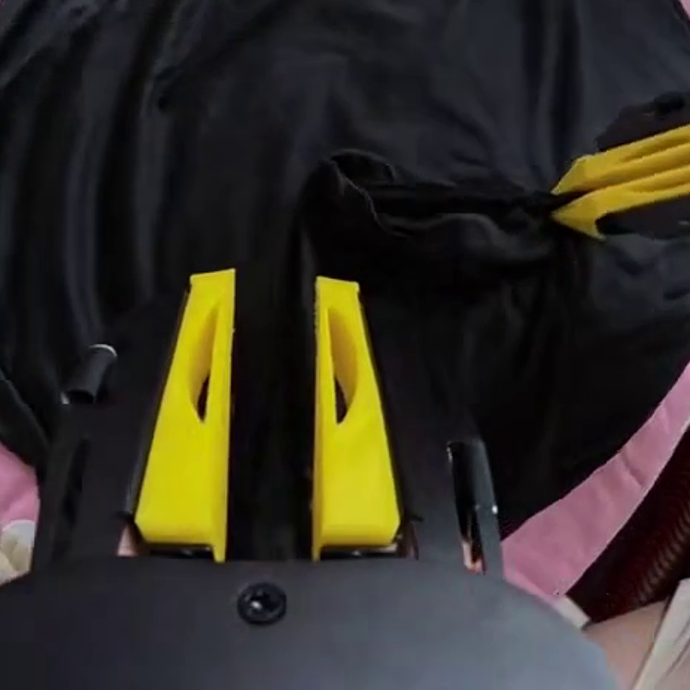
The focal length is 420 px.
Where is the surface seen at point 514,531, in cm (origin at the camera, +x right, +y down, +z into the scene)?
(12.7, 13.8, 28.6)

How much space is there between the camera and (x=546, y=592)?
309 millimetres

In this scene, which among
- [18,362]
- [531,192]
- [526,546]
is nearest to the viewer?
[18,362]

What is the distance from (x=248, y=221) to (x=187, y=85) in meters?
0.09

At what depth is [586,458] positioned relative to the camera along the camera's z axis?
0.926 ft

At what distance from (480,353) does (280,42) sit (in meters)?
0.23

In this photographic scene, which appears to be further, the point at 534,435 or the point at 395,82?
the point at 534,435

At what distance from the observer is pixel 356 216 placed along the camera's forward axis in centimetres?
22.9

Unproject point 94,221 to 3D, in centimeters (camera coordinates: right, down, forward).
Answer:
(-14.4, -6.8, 20.5)

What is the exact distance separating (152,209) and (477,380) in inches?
8.58

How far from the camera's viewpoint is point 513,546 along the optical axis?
288mm

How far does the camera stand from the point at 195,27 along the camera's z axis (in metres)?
0.20

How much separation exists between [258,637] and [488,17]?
0.35 meters

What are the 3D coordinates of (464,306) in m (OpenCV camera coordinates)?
(0.072, -0.022, 0.250)

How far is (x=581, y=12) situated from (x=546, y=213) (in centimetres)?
19.9

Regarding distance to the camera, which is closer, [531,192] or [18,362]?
[18,362]

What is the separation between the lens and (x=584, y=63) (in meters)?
0.25

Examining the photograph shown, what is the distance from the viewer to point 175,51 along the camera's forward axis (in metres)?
0.20

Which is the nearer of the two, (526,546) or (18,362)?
(18,362)

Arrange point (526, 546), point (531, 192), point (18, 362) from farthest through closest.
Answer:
point (526, 546) → point (531, 192) → point (18, 362)

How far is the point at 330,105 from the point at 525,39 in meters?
0.17

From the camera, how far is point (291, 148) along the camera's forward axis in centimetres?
22.3

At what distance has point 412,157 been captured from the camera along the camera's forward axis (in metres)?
0.24
